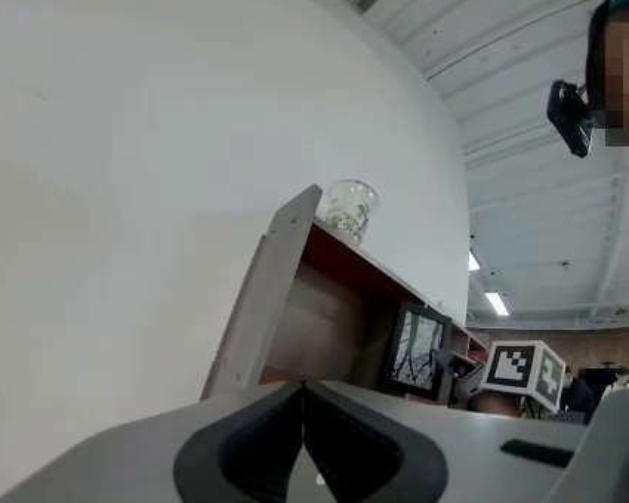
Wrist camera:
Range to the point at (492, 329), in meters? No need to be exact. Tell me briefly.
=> Seen from the camera, the point at (492, 329) lies at a depth of 4.60 m.
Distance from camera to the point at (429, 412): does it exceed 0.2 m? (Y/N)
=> N.
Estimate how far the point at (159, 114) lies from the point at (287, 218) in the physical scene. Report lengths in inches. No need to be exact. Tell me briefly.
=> As the crow flies, the point at (287, 218) to the point at (159, 114) is 12 in.
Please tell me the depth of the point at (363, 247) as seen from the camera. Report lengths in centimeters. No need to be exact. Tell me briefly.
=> The point at (363, 247) appears at a camera distance of 54 cm.
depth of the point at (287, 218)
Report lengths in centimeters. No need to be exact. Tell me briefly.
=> The depth of the point at (287, 218) is 34 cm.
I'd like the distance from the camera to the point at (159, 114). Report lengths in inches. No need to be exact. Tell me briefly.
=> The distance from the camera to the point at (159, 114) is 12 in.
